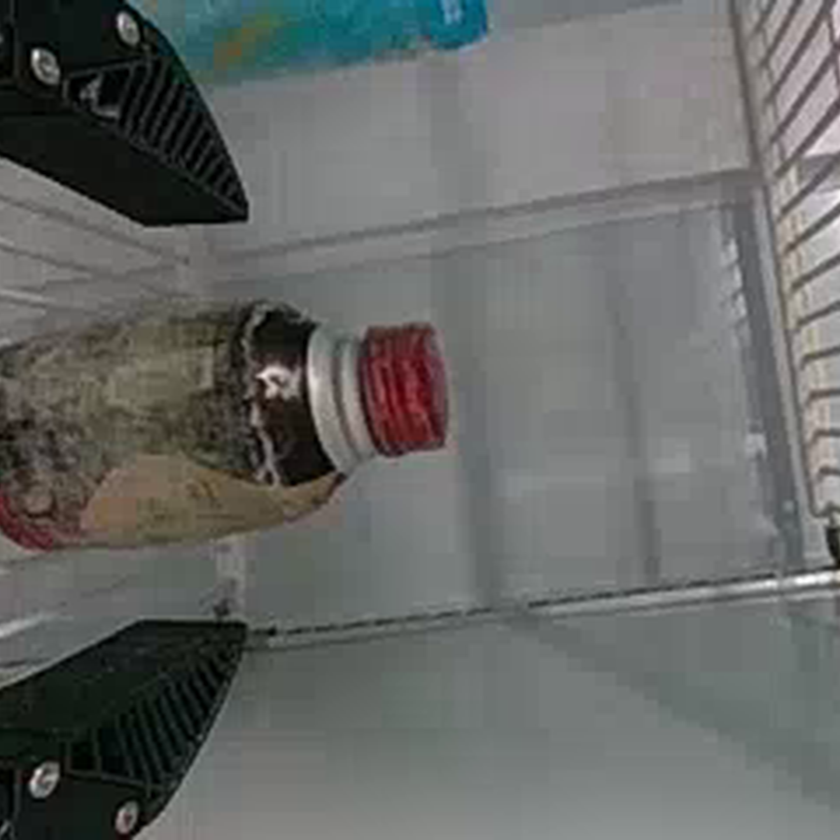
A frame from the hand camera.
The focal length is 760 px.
Of the two objects, the red cap at (407, 407) and the red-capped bottle, the one that is longer in reality is the red-capped bottle.
Since the red-capped bottle won't move, the red cap at (407, 407) must go to the left in the image to meet it.
